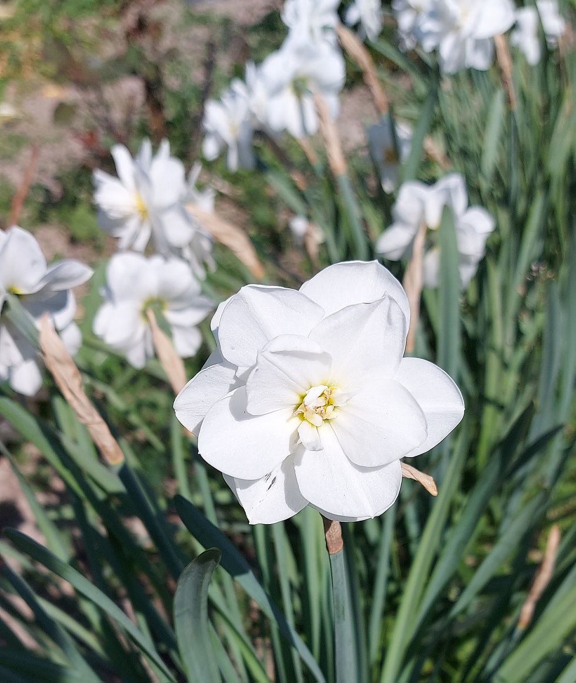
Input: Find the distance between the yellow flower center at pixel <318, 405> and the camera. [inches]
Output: 9.1 in.
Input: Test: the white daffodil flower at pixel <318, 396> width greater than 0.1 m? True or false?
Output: False.
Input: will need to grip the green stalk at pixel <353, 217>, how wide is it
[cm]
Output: 0.6 cm.
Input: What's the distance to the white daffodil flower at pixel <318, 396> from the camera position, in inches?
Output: 9.1 in.
